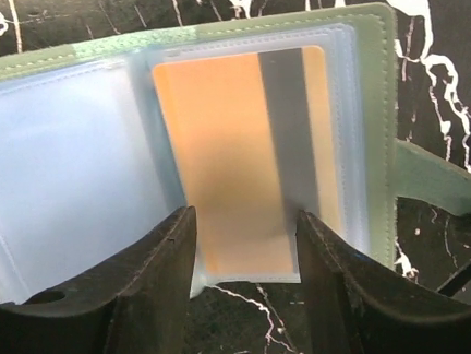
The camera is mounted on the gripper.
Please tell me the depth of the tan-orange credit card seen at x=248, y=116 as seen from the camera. 133 mm.
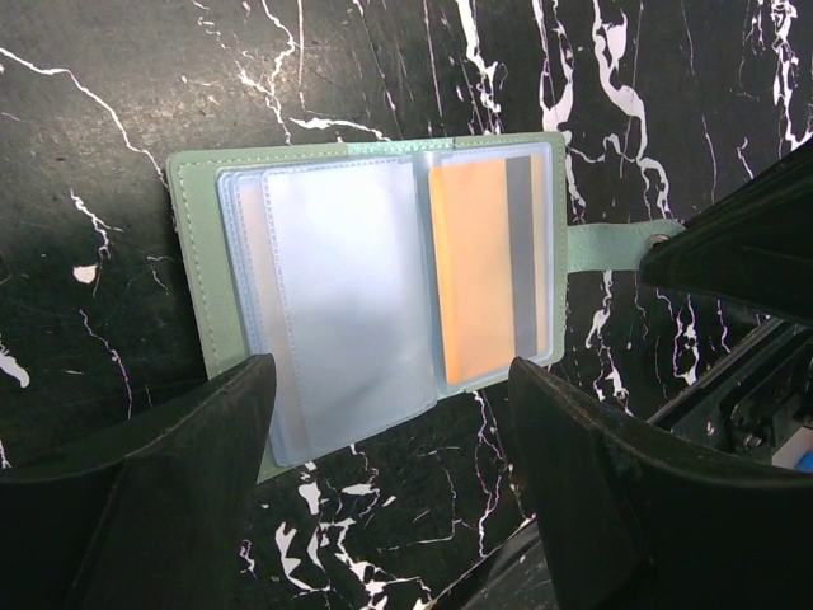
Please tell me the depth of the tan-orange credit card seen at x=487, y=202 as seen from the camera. 191 mm.
